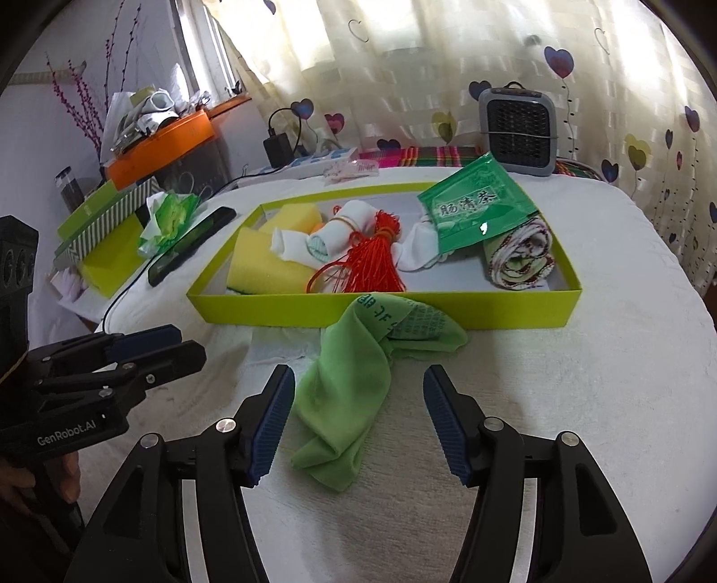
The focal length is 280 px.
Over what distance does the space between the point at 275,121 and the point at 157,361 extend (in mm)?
530

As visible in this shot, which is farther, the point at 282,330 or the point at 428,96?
the point at 428,96

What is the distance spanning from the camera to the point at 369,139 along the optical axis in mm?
495

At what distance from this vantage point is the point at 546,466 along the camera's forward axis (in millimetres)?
57

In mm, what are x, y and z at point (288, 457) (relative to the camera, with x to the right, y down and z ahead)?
(-36, 84, 127)

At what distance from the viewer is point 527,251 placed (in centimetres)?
14.8

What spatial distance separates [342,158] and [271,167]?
18.1 centimetres

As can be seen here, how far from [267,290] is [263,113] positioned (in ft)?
1.706

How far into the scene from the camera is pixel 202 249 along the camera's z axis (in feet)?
1.073

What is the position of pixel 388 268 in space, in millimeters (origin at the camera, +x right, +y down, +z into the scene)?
(22, -22, 187)

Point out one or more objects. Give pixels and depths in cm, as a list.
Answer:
- green foil packet [477, 206]: 16.7 cm
- white-covered bench [582, 403]: 10.6 cm
- crumpled light-green soft cloth [353, 385]: 13.7 cm
- red tassel [374, 265]: 18.7 cm
- shallow lime-green cardboard box [515, 309]: 13.6 cm
- rolled patterned towel [522, 258]: 15.7 cm

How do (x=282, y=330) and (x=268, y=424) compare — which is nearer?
(x=268, y=424)

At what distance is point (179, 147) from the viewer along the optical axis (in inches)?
16.38

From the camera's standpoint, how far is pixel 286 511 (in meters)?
0.105

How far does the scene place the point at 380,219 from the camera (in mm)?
216

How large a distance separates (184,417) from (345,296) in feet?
0.469

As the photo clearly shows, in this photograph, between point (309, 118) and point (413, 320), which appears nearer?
point (413, 320)

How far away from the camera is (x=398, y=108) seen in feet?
1.400
